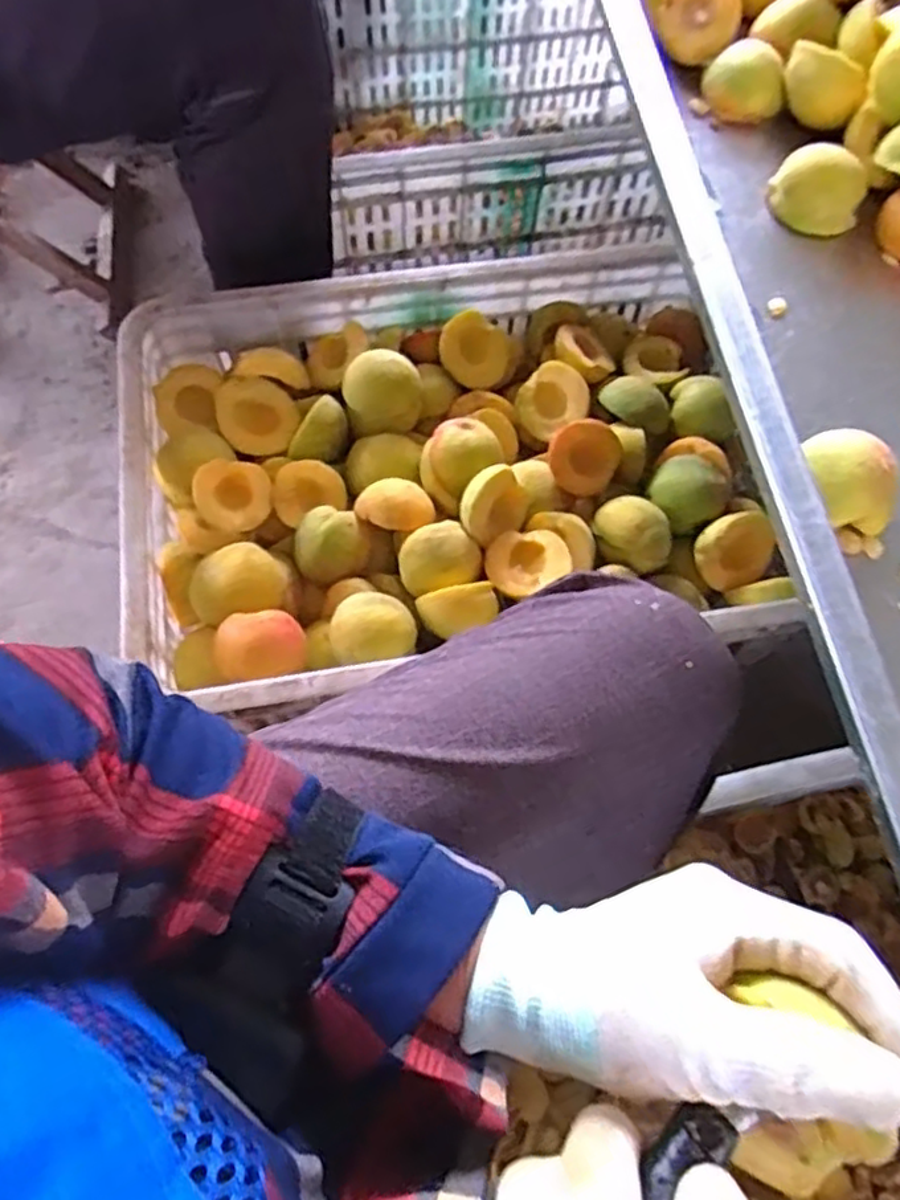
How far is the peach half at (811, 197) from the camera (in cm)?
51.8
